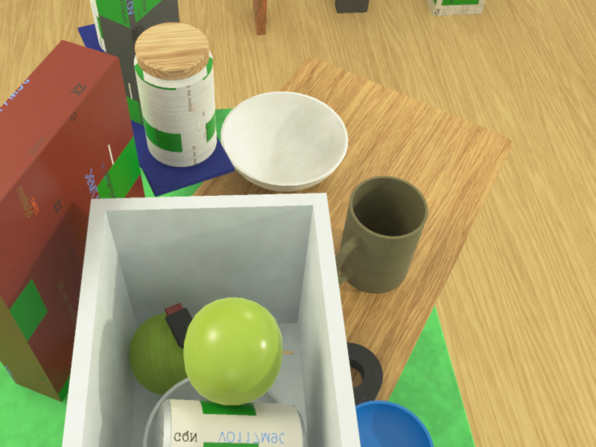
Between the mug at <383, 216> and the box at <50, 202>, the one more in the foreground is the box.
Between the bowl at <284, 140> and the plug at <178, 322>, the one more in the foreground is the plug.
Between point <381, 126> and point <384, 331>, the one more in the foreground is point <384, 331>.
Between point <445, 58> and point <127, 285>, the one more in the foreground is point <127, 285>.
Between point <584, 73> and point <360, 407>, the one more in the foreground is point <360, 407>.
